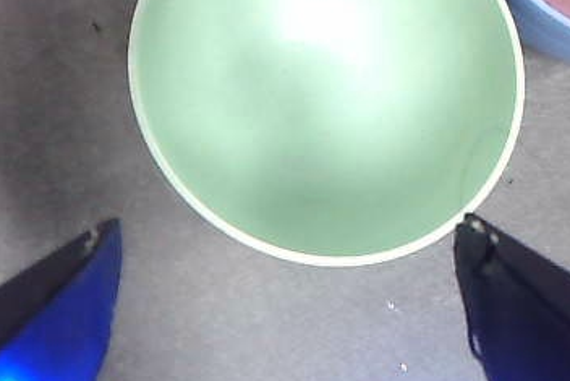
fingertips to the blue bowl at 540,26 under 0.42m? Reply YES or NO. YES.
